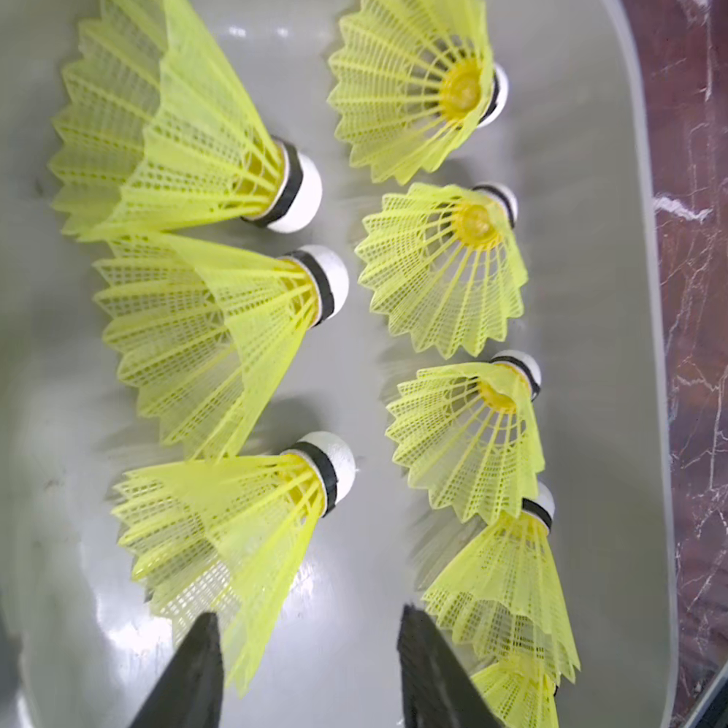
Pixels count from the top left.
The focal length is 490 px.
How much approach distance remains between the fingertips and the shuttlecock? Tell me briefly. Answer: Approximately 1.1 inches.
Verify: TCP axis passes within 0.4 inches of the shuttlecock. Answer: No.
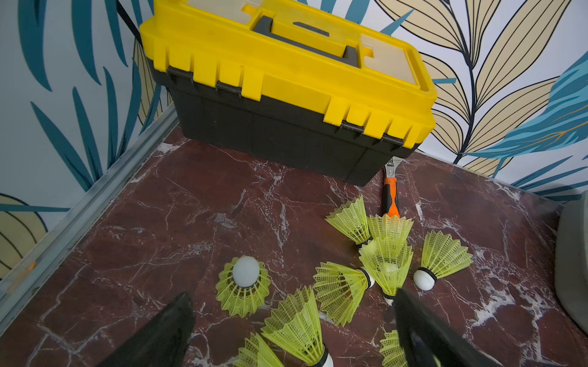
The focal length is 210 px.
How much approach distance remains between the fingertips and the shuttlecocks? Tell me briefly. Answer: Approximately 2.8 inches.
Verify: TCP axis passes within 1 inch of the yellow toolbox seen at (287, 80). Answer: No.
